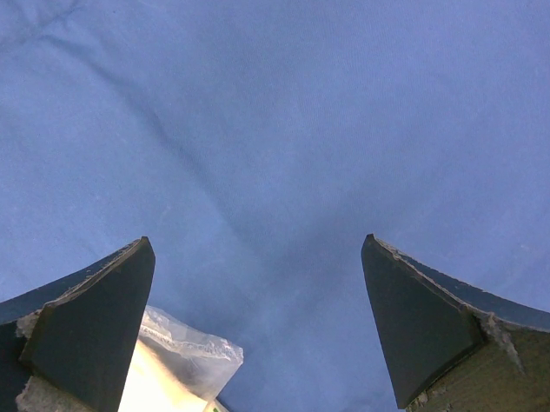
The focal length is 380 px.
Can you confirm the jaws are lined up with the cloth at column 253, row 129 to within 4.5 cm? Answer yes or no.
yes

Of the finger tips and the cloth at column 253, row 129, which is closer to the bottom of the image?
the finger tips

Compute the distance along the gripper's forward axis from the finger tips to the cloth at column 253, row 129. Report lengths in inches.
roughly 3.9 in

